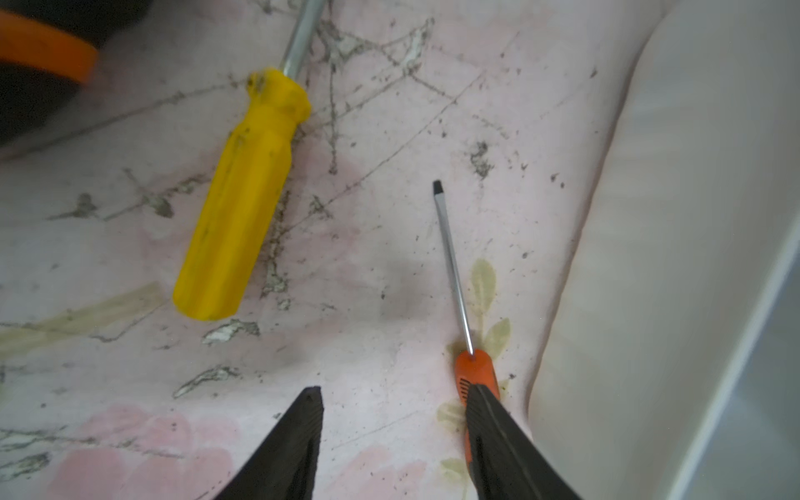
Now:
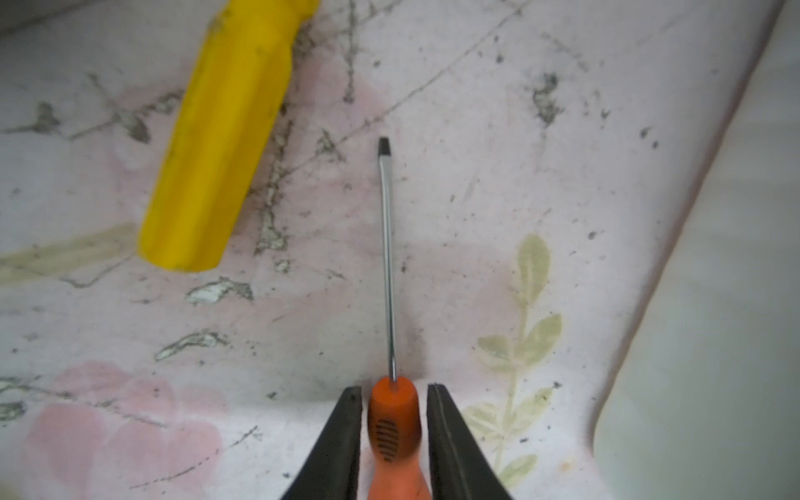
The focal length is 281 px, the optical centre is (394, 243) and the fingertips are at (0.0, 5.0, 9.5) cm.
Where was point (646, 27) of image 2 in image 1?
[545, 105]
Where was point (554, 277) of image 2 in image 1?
[500, 290]
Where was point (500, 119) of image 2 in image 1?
[448, 177]
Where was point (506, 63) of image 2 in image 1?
[449, 137]
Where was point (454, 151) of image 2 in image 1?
[416, 203]
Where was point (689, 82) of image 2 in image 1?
[579, 140]
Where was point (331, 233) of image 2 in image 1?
[323, 274]
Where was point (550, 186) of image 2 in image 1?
[490, 222]
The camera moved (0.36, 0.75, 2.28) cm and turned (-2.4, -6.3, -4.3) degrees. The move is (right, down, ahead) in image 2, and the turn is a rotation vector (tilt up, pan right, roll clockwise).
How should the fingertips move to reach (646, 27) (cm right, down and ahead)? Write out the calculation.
In image 1: (545, 105)
Lens distortion: small
With the camera's turn undone = (545, 105) rotated by (2.4, 6.3, 4.3) degrees = (603, 93)
Disparity in y = 93 − 27 = 66 px
Pixels from centre = 93 − 243 = -150 px
Depth = (focal length × move down − pixels from centre × move ahead) / disparity = (281 × 0.75 − (-150) × 2.28) / 66 = (210.75 − (-342)) / 66 = 552.75 / 66 = 8.4 cm
Right of the camera ≈ 7.6 cm
Down from the camera ≈ -6.1 cm
Offset = (right, down, depth) − fingertips = (7.6, -6.1, 8.4) − (0.0, 5.0, 9.5) = (7.6, -11.1, -1.1) cm
Between the fingers? no
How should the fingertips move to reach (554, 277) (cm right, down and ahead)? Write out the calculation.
In image 1: (500, 290)
Lens distortion: small
With the camera's turn undone = (500, 290) rotated by (2.4, 6.3, 4.3) degrees = (532, 289)
Disparity in x = 532 − 554 = -22 px
Pixels from centre = 532 − 394 = 138 px
Depth = (focal length × move right − pixels from centre × move ahead) / disparity = (281 × 0.36 − 138 × 2.28) / (-22) = (101.16 − 314.64) / (-22) = -213.48 / (-22) = 9.7 cm
Right of the camera = (x − centre x) × depth / focal length = (554 − 394) × 9.7 / 281 = 5.5 cm
Down from the camera = (y − centre y) × depth / focal length = (277 − 243) × 9.7 / 281 = 1.2 cm
Offset = (right, down, depth) − fingertips = (5.5, 1.2, 9.7) − (0.0, 5.0, 9.5) = (5.5, -3.8, 0.2) cm
Between the fingers? no
